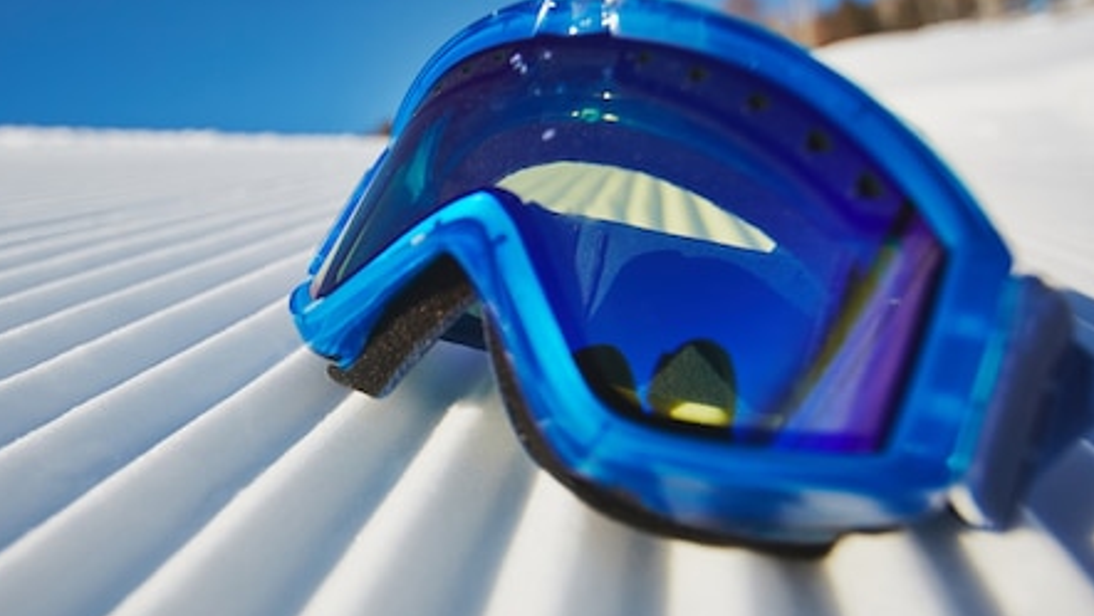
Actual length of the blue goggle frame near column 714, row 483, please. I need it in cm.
That's around 15.8 cm.
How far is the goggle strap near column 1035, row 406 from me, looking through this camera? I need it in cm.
It's roughly 16.1 cm from the lens.
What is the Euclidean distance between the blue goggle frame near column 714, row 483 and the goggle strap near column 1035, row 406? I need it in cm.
Around 6.1 cm, point to point.
